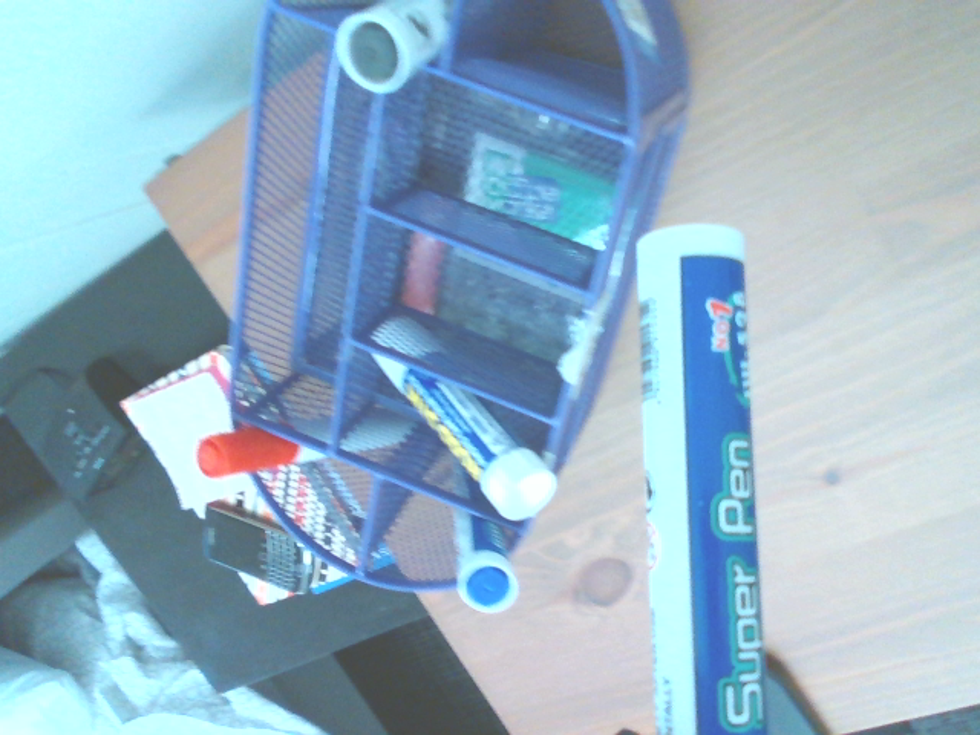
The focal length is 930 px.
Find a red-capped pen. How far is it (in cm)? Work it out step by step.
Pixel: (245, 450)
Edge pixels: (255, 428), (262, 469)
Size in the image = √((262 - 255)² + (469 - 428)²) = 42 px
True size ≈ 1.4 cm
Distance = focal length × true size / size in the image = 930 × 1.4 / 42 = 31.0 cm
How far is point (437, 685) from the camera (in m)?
1.38
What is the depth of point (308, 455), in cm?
33.6
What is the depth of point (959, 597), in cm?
37.0
